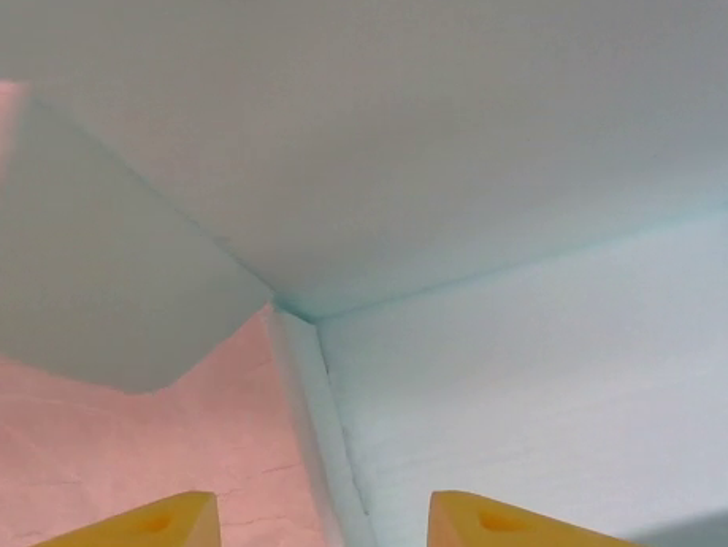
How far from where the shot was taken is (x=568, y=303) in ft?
0.635

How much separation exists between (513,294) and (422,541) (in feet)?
0.265

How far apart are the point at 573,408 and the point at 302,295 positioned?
0.088m

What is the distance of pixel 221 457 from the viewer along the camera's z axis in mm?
204

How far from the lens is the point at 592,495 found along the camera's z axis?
184mm

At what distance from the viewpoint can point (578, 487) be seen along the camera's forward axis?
185 mm

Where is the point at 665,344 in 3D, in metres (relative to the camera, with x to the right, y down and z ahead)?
(0.088, 0.021, 0.187)

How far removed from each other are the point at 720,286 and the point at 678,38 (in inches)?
4.52

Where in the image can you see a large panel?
(454,97)

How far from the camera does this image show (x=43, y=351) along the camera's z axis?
0.220 meters

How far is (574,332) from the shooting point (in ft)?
0.630

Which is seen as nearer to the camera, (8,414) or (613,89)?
(613,89)

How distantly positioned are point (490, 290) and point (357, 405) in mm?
55

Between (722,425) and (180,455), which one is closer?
(722,425)

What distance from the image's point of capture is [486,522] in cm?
7.9

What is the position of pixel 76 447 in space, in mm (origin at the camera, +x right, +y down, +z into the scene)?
(-102, 62, 213)

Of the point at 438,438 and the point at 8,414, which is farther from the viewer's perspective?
the point at 8,414

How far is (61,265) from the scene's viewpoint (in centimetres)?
22.4
